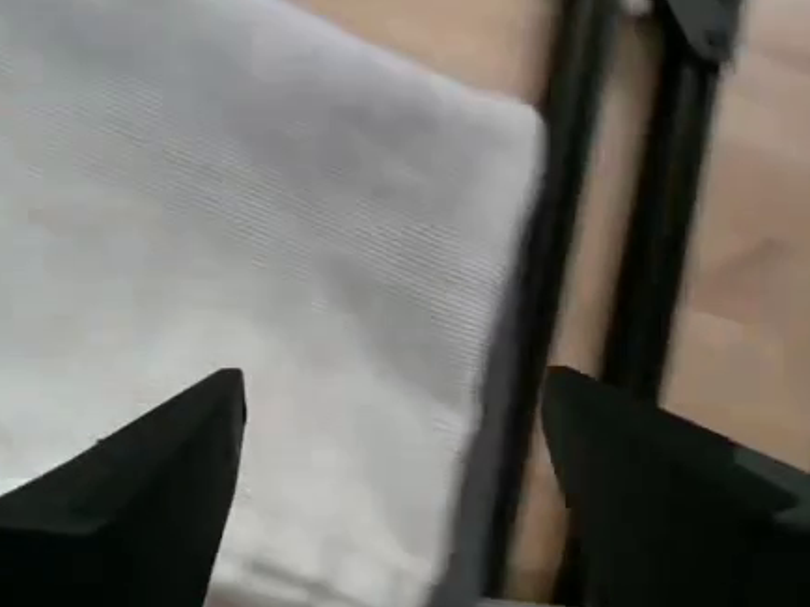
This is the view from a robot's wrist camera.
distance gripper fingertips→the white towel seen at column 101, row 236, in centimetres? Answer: About 15.2 centimetres.
